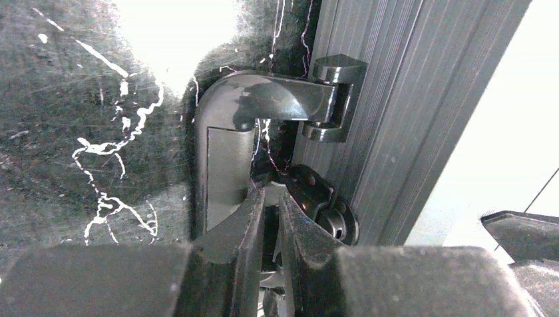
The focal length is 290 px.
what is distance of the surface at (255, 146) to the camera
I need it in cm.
16.9
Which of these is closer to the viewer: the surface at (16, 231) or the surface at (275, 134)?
surface at (16, 231)
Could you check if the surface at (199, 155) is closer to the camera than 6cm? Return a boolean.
False
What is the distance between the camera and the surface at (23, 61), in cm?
9.1
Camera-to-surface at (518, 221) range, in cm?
13.9
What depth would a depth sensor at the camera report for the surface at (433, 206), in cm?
11.0
